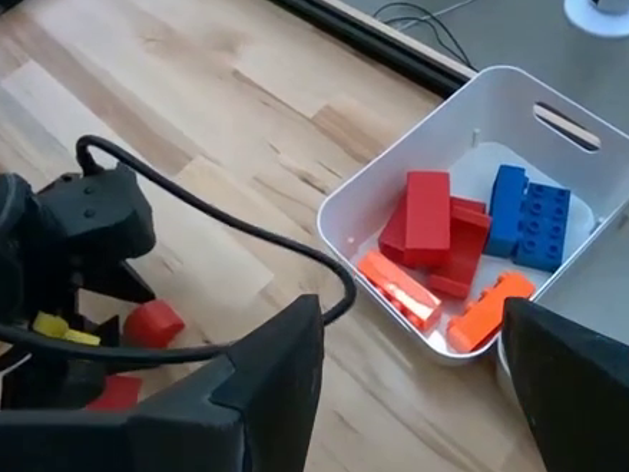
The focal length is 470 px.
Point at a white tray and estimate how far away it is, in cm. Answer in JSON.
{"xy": [483, 132], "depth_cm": 40.0}
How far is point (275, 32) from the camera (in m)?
0.50
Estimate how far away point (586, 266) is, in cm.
34.9
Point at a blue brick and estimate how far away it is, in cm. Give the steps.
Pixel: (540, 247)
Opposite edges: (523, 223), (565, 232)
Size in pixels = √((565 - 523)² + (232 - 223)²) = 43 px
Physical size ≈ 3.1 cm
Depth = focal length · physical size / size in pixels = 470 · 3.1 / 43 = 33.9 cm
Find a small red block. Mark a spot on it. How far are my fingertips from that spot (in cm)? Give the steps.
Where the fingertips would meet: at (418, 314), depth ≈ 10.9 cm
Small red block: at (426, 182), depth ≈ 32.7 cm
Ahead = object depth - fingertip depth = 32.7 - 10.9 = 21.8 cm
Right of the fingertips ≈ 2.7 cm
Down from the fingertips ≈ -5.5 cm
Total distance = √(ahead² + right² + down²) = √(21.8² + 2.7² + (-5.5)²) = 22.6 cm
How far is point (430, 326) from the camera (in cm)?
32.9
